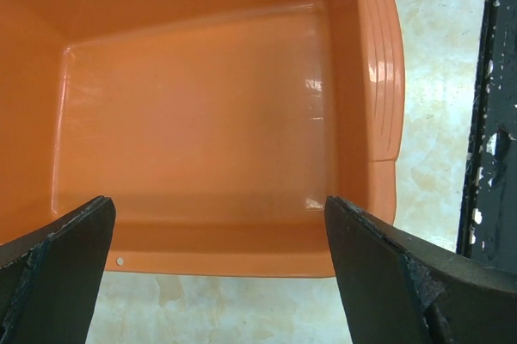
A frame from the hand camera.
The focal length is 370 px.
How far forward must the end effector still travel before its fingertips draw even with the orange bin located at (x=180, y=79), in cm?
24.4 cm.
In order to align with the orange bin, should the arm translate left or right?
Left.
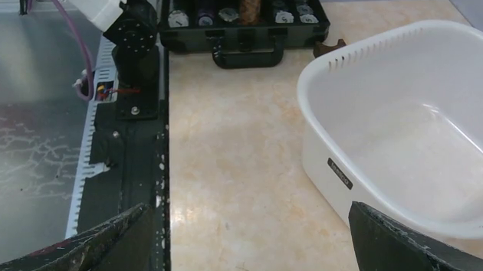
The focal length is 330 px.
How far forward must the end effector still travel before its fingertips draw even with the small black label, in cm?
14.9 cm.
In order to align with the small black label, should the arm translate left or right?
Right.
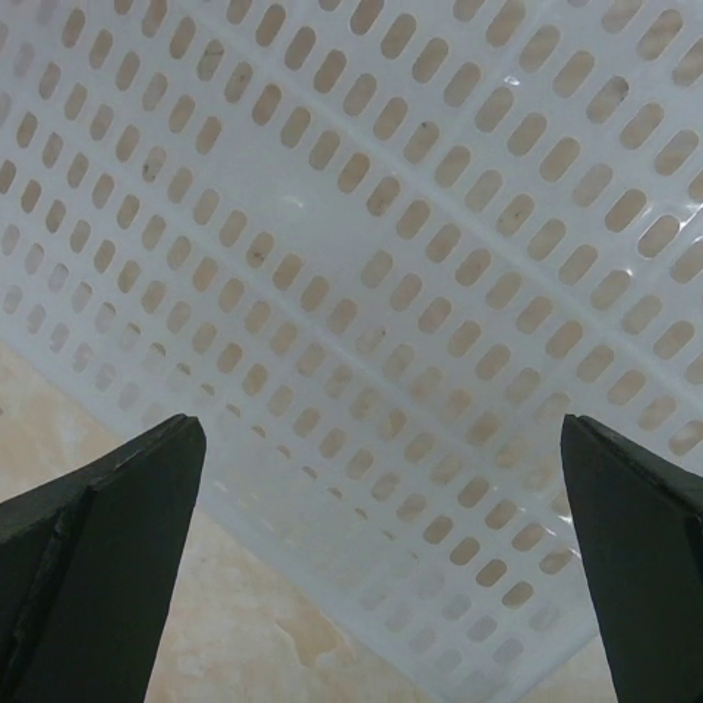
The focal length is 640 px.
How far forward must the end effector still travel before its fingertips draw even with the perforated basket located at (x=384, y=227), in cm?
12.5 cm.
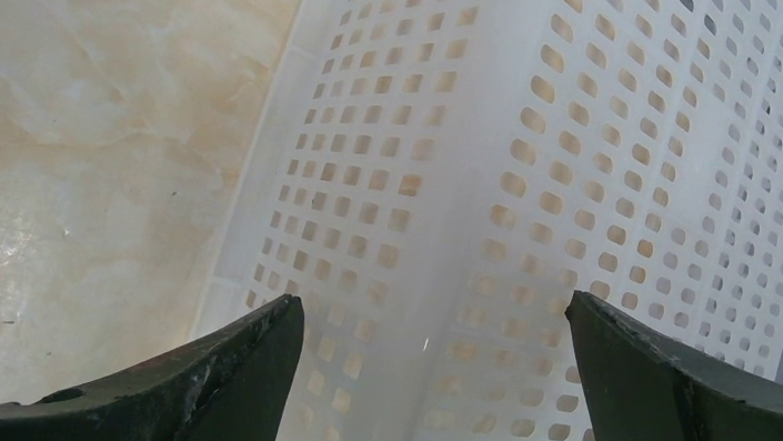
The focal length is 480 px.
How far forward must the end effector still travel before its fingertips draw even with the perforated basket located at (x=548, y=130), in cm?
3.1 cm.
